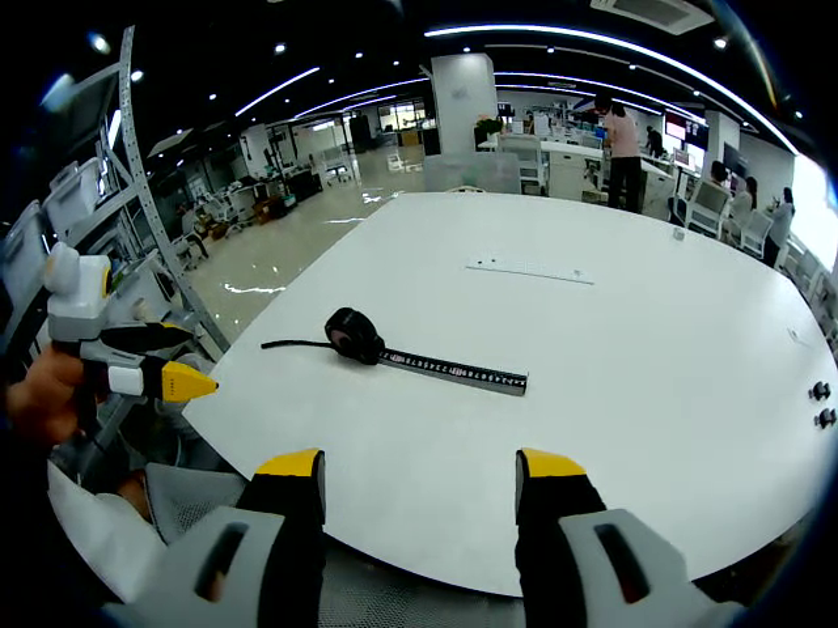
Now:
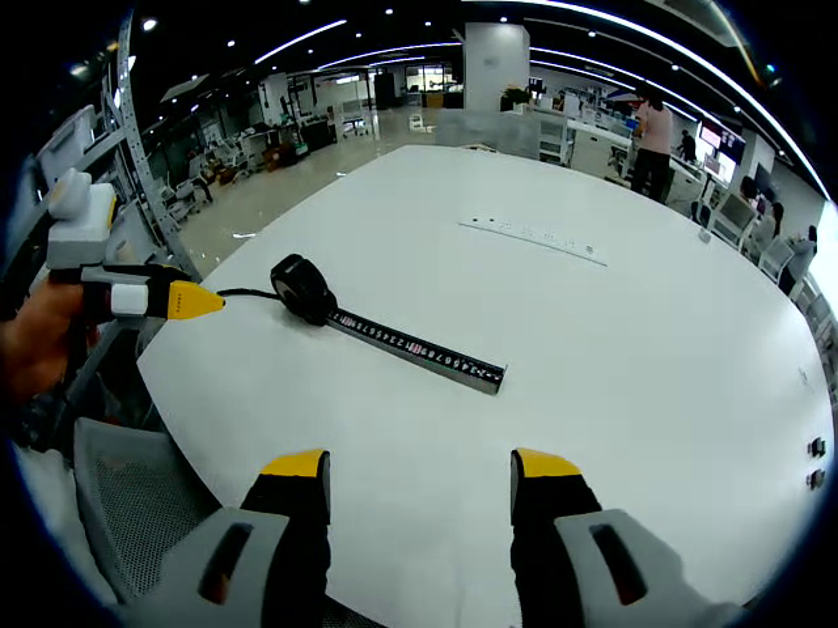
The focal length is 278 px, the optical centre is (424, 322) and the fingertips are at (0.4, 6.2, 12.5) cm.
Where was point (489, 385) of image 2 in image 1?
[517, 389]
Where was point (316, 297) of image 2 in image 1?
[369, 341]
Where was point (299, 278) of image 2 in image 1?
[355, 326]
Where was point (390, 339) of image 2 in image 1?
[436, 367]
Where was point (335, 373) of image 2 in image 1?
[389, 401]
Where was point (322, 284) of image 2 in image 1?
[372, 330]
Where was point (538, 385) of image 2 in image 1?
[554, 385]
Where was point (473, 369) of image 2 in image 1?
[504, 380]
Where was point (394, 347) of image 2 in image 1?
[440, 373]
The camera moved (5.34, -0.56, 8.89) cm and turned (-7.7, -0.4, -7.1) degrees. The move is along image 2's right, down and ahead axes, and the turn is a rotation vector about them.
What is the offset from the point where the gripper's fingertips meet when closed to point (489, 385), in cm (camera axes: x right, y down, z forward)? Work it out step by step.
In image 1: (517, 389)
Lens distortion: too large to triangulate
Depth by eye ≈ 26.9 cm
Right of the camera ≈ 6.5 cm
Down from the camera ≈ 6.3 cm
From the fingertips = (right, down, depth) - fingertips = (6.5, 6.3, 26.9) - (0.4, 6.2, 12.5) = (6.1, 0.1, 14.4) cm
Between the fingers? no
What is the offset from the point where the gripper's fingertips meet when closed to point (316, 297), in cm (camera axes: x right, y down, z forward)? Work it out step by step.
In image 1: (369, 341)
Lens distortion: too large to triangulate
Depth by eye ≈ 32.5 cm
Right of the camera ≈ -13.4 cm
Down from the camera ≈ -3.1 cm
From the fingertips = (right, down, depth) - fingertips = (-13.4, -3.1, 32.5) - (0.4, 6.2, 12.5) = (-13.8, -9.3, 20.0) cm
Between the fingers? no
